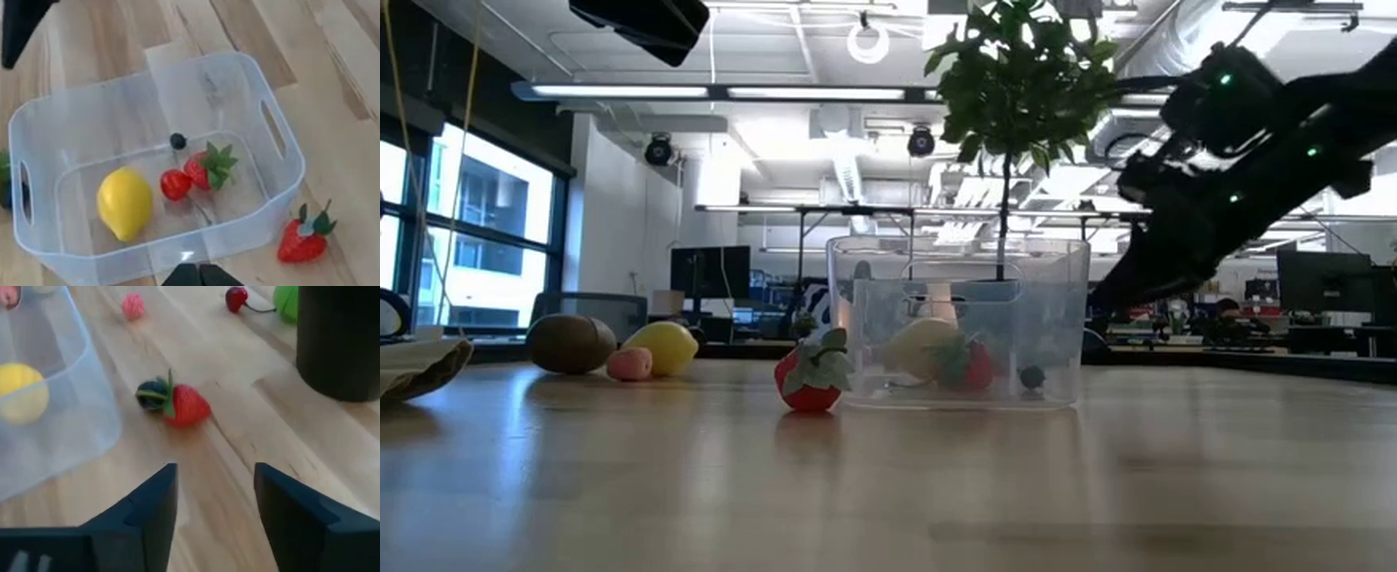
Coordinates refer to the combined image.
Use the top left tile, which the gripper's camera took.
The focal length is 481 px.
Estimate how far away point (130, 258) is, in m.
0.334
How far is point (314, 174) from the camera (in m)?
0.389
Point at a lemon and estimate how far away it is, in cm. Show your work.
Position in the image: (126, 201)
Edge pixels: (102, 179), (147, 224)
Span in the image = √((147 - 102)² + (224 - 179)²) = 64 px
Physical span ≈ 4.9 cm
Distance = focal length × physical span / span in the image = 481 × 4.9 / 64 = 36.8 cm
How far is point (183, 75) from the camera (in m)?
0.464
